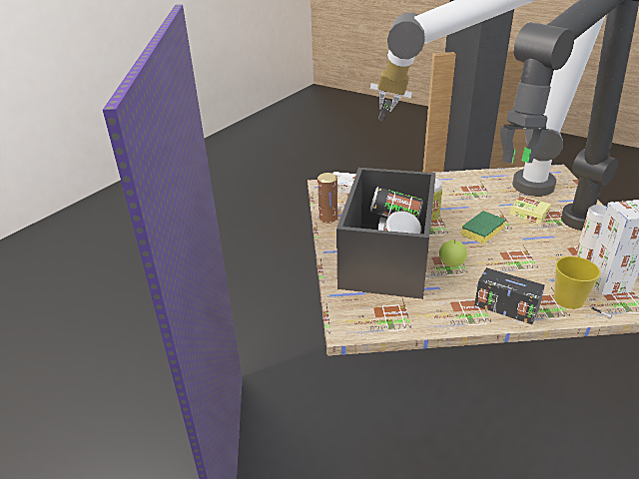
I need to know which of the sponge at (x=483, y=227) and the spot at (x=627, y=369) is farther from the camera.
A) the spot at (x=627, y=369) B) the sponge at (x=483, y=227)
A
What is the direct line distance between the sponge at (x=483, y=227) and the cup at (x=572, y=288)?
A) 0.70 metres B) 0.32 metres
B
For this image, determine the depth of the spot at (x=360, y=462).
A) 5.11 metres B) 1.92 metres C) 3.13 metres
B
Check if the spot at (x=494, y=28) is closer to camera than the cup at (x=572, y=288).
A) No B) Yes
A
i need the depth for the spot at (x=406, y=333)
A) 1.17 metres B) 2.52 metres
A
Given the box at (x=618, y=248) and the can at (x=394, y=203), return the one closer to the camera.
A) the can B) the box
B
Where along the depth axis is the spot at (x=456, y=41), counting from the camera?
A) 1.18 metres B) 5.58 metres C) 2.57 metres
C
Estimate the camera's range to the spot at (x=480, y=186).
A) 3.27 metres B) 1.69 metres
B
